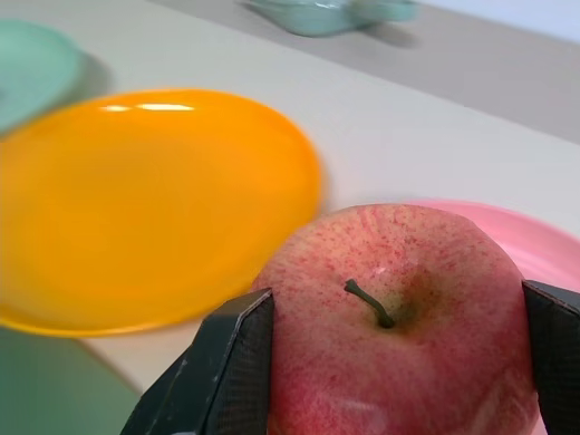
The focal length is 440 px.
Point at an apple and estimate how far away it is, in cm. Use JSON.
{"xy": [405, 398], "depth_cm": 8.1}
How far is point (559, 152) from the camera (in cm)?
32.3
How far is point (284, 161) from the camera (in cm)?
28.1
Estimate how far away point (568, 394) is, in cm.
7.7
